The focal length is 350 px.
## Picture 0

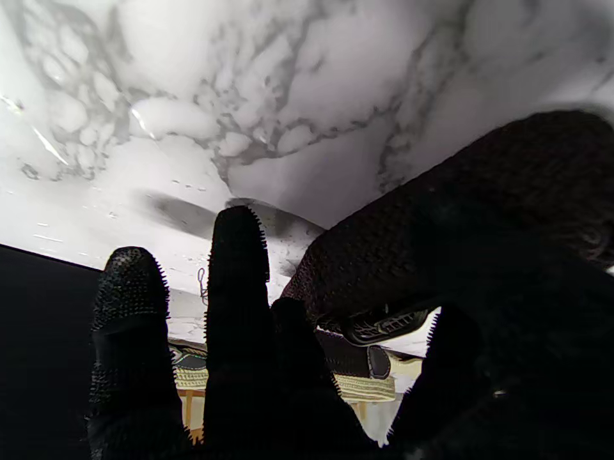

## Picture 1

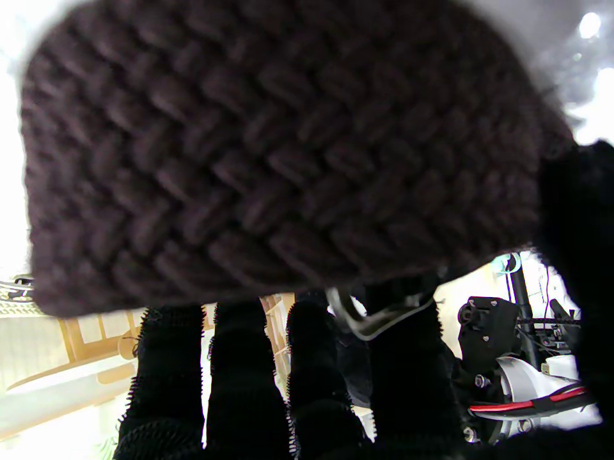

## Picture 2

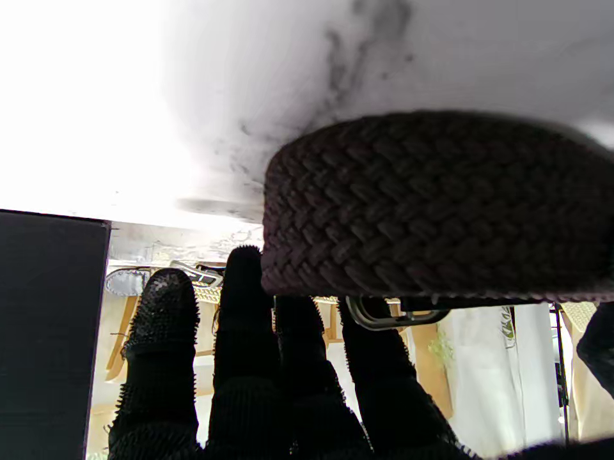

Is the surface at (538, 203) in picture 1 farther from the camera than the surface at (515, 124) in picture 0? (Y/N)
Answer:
N.
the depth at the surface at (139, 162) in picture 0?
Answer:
Approx. 11.1 cm.
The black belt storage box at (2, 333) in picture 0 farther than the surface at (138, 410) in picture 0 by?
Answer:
Approx. 5.0 cm.
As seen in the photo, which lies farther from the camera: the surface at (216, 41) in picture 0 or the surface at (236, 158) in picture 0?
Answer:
The surface at (236, 158) in picture 0.
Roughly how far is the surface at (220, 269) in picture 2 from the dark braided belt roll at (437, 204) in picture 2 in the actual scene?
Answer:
Approx. 26.9 cm.
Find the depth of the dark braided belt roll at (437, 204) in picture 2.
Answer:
Approx. 5.8 cm.
